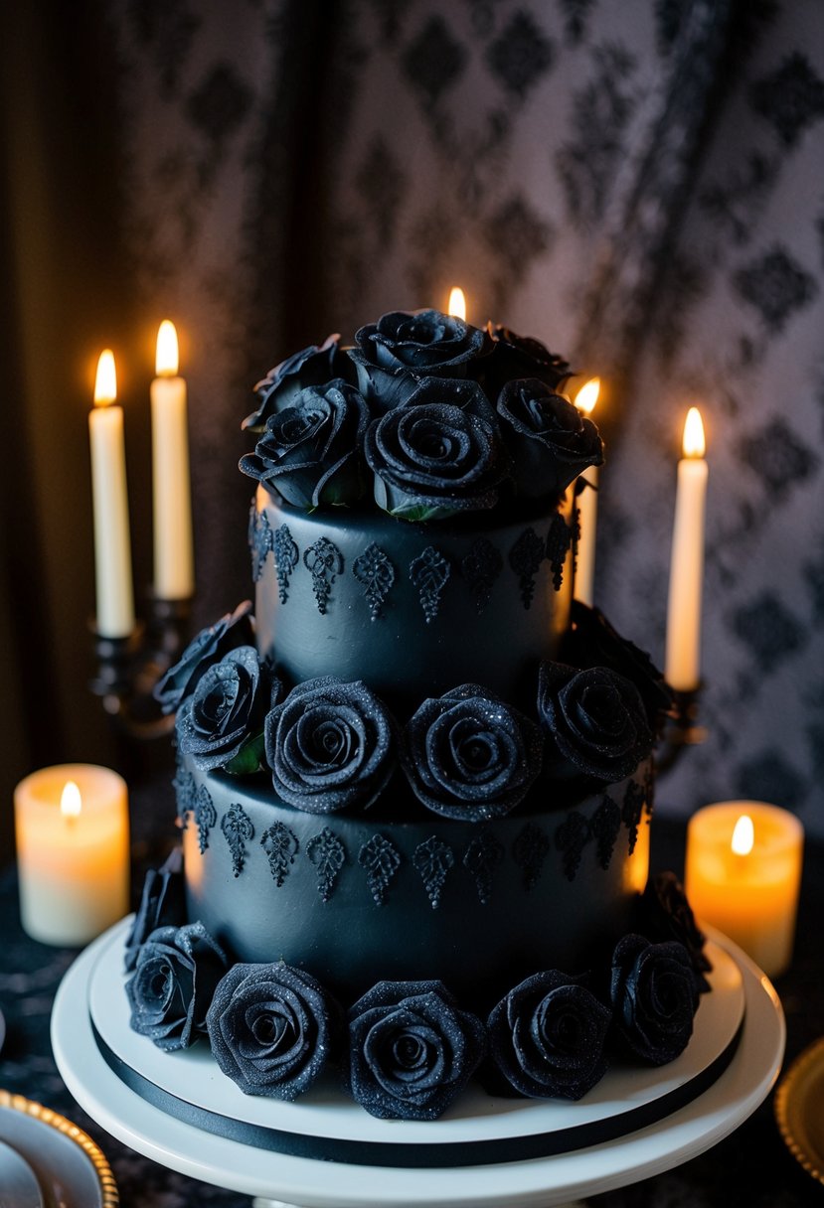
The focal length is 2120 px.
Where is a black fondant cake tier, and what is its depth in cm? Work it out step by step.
Position in the image: (414, 887)
Opposite edges: (186, 879), (639, 890)
Apparent span = sqrt((639 - 186)^2 + (890 - 879)^2) = 453 px
Physical span: about 19.2 cm
Depth = focal length * physical span / apparent span = 2120 * 19.2 / 453 = 89.9 cm
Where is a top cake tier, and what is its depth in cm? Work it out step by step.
Position in the image: (414, 507)
Opposite edges: (397, 705), (436, 311)
Apparent span = sqrt((436 - 397)^2 + (705 - 311)^2) = 396 px
Physical span: about 16.7 cm
Depth = focal length * physical span / apparent span = 2120 * 16.7 / 396 = 89.4 cm
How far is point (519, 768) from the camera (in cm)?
86.6
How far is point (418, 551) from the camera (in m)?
0.882
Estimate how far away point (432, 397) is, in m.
0.881
